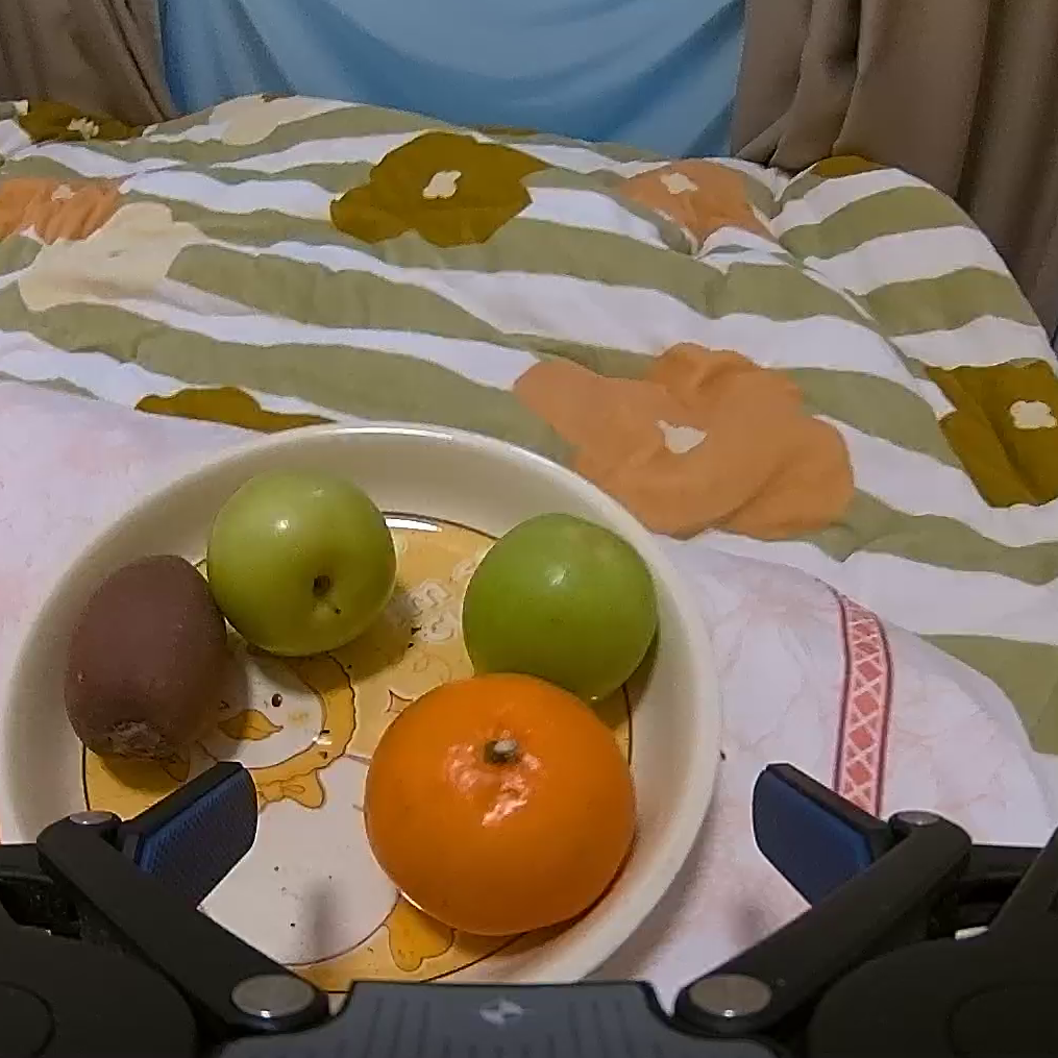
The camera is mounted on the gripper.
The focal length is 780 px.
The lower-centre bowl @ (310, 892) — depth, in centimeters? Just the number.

18.2

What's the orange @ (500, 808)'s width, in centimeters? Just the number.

5.8

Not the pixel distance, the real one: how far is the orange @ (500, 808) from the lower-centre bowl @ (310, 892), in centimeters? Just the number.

6.6

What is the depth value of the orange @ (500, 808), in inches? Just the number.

5.9

